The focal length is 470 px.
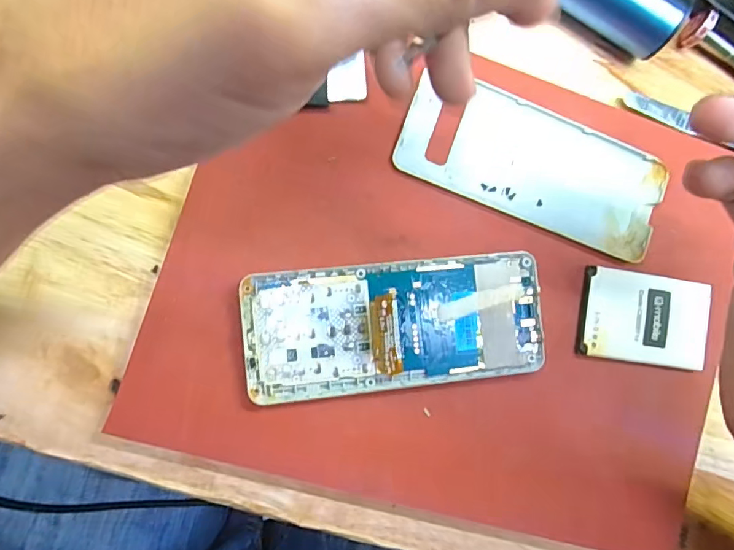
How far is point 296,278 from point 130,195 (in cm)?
7.4

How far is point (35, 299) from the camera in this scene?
0.189 m

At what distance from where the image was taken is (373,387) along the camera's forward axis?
7.52 inches

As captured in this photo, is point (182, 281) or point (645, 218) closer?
point (182, 281)

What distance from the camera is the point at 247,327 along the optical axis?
187mm

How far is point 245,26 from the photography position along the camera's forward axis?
0.070 meters

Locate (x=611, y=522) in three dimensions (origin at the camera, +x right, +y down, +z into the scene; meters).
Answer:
(0.112, 0.113, 0.212)

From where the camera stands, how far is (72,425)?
190 millimetres

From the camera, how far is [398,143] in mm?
199

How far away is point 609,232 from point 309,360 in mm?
145

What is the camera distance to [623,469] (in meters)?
0.209

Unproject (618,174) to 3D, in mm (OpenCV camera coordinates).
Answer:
(115, -46, 211)

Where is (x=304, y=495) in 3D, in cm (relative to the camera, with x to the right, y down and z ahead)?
(-2.5, 9.1, 19.8)

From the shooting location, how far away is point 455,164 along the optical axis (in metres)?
0.203

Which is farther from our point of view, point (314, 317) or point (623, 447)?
point (623, 447)

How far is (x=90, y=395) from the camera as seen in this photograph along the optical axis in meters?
0.190

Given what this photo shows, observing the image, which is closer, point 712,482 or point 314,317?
point 314,317

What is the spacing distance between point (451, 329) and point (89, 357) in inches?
5.64

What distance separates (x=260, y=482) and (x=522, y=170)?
0.172 meters

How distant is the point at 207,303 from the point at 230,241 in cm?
2.6

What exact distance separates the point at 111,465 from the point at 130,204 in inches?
4.05
